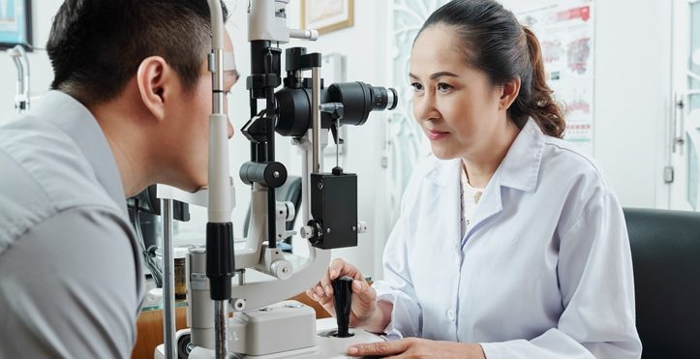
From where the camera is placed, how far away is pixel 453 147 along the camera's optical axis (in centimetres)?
125

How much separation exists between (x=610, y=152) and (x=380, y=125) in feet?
4.87

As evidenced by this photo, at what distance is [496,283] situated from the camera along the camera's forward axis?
3.87ft

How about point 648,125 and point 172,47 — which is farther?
point 648,125

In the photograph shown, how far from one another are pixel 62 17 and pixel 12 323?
415mm

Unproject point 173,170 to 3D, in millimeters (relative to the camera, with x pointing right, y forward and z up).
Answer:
(-238, 810, 12)

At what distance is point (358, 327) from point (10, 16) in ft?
10.9

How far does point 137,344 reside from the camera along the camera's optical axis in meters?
1.31

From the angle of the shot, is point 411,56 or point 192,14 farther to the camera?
point 411,56

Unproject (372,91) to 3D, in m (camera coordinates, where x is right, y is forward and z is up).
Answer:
(0.04, 0.97, 0.14)

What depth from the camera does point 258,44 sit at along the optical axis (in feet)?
2.77

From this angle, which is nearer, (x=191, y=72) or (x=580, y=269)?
(x=191, y=72)

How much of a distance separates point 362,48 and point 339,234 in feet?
9.09

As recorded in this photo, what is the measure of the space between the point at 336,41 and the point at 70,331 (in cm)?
339

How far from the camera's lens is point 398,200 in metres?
3.36

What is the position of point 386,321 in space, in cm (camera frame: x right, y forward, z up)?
(8, 127, -30)

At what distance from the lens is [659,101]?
205 cm

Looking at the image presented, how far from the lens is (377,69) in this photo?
11.2ft

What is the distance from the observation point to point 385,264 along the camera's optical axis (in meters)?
1.46

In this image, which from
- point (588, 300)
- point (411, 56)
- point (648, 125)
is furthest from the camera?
point (648, 125)

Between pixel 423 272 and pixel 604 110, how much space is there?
4.15 ft

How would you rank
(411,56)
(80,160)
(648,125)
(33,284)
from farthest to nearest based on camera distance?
(648,125) > (411,56) > (80,160) > (33,284)

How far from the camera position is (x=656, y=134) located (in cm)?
207
